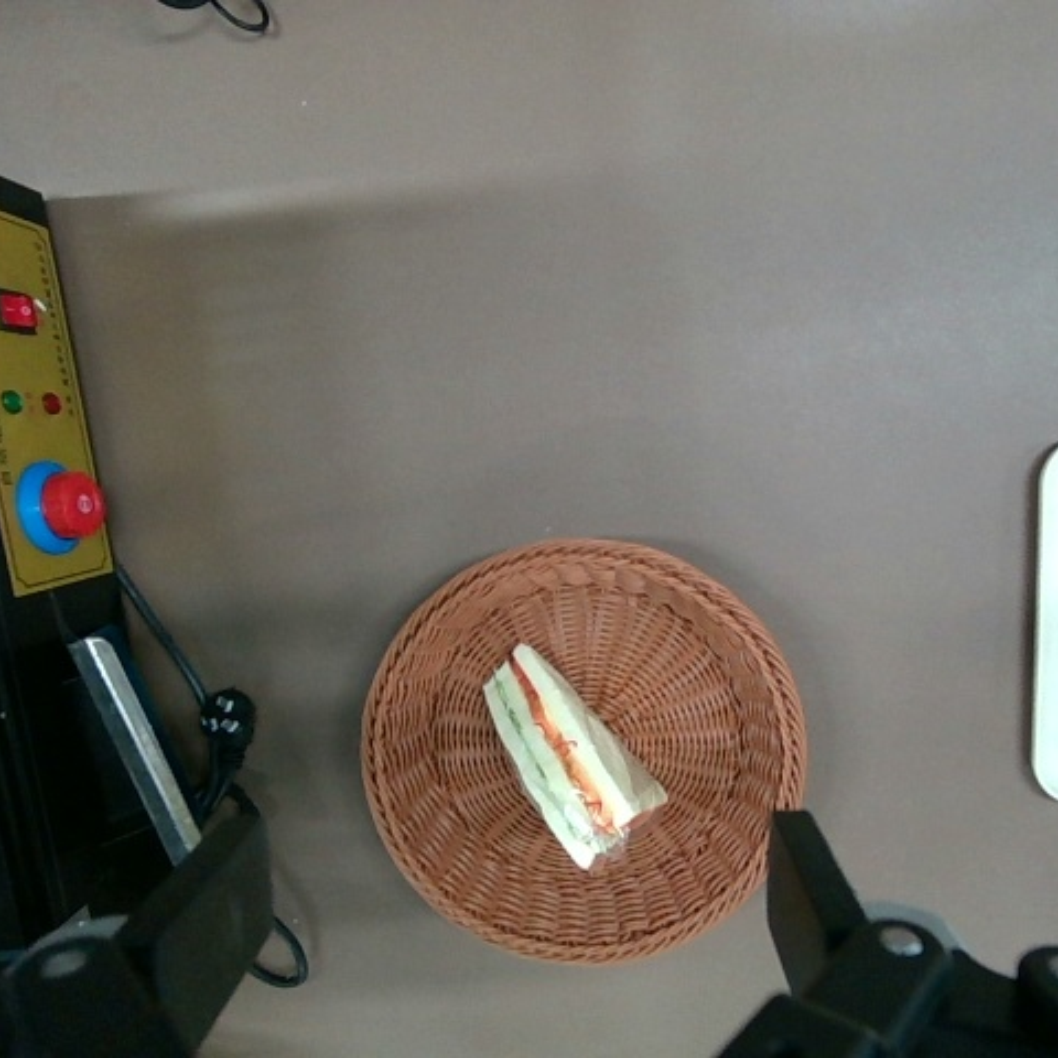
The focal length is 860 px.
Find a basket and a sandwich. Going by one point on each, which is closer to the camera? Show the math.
Basket: at (437, 827), depth ≈ 59.7 cm
Sandwich: at (569, 757), depth ≈ 52.1 cm
Depths: 52.1 < 59.7
Answer: sandwich
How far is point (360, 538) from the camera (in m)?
0.602
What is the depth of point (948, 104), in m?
0.562
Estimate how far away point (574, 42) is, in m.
0.559
